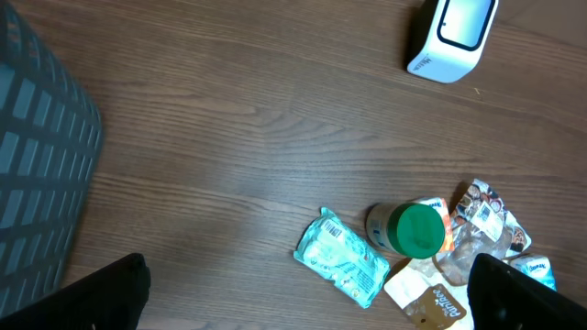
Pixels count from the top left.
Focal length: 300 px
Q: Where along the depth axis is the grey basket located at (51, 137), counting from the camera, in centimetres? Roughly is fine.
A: 25cm
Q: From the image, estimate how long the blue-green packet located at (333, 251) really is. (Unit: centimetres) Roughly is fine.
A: 12cm
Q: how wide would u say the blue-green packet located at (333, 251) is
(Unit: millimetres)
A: 70mm
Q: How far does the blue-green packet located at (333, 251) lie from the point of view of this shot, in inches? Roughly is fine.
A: 15in
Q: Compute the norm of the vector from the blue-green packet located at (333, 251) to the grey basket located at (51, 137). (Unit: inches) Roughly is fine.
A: 13in
